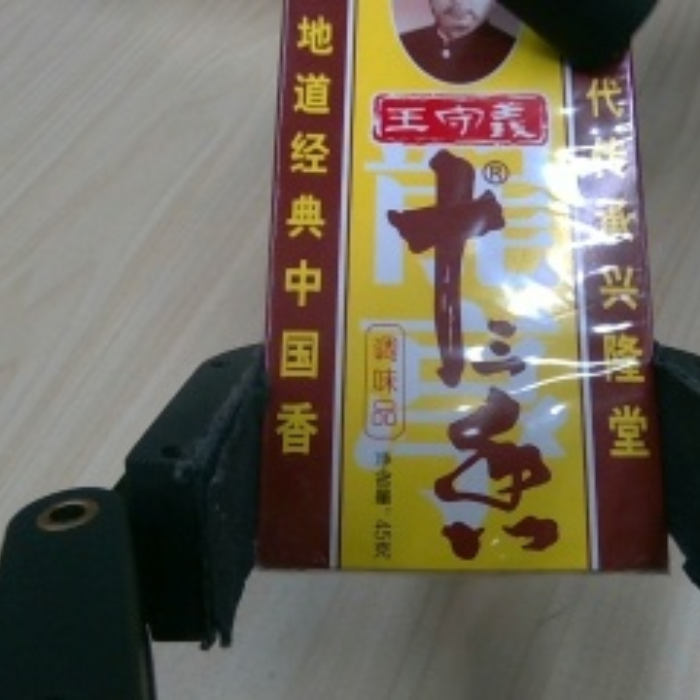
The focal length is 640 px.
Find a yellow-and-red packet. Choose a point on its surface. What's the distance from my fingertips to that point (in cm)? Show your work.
Where the fingertips would meet: at (453, 392), depth ≈ 11.4 cm
Yellow-and-red packet: at (462, 456), depth ≈ 8.5 cm
Forward = object depth − fingertip depth = 8.5 − 11.4 = -2.9 cm
Right of the fingertips ≈ -0.1 cm
Down from the fingertips ≈ 0.7 cm
Total distance = √(forward² + right² + down²) = √((-2.9)² + (-0.1)² + 0.7²) = 3.0 cm
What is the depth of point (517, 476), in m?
0.09
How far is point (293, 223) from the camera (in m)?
0.09
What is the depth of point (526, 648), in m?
0.14
